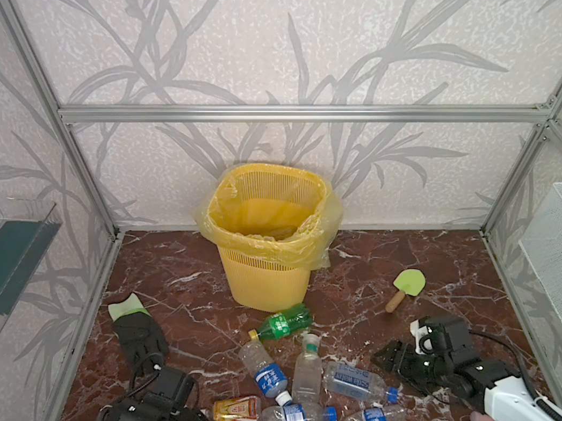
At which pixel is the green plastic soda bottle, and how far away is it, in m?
(297, 318), 0.973 m
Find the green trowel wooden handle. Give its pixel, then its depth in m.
(412, 281), 1.107 m
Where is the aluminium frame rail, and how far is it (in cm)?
(69, 114), 96.1 cm
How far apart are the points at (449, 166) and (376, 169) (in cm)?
20.4
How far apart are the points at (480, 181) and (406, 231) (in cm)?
25.0
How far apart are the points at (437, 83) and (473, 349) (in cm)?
64.0
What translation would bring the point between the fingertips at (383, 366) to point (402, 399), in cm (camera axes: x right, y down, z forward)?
5.3, 8.5, 3.6
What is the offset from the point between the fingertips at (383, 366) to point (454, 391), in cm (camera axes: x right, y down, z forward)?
5.9, -1.6, -21.9
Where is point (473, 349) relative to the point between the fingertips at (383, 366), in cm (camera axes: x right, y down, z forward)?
10.5, -7.7, -18.8
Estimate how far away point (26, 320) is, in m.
0.886
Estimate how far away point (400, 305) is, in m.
1.050
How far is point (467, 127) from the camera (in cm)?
103.1
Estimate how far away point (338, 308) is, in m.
1.056
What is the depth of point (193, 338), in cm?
100.1
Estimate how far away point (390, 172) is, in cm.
113.8
